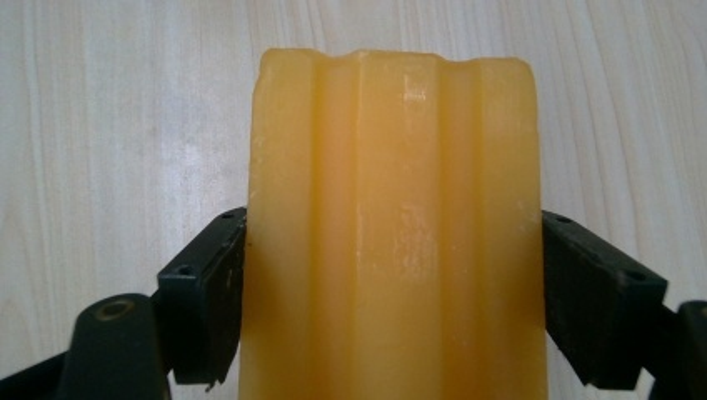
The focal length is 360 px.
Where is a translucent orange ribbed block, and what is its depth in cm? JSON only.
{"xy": [394, 294], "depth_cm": 7.8}
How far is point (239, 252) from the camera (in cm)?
8.1
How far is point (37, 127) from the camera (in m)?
0.17
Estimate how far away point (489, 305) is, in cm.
7.9
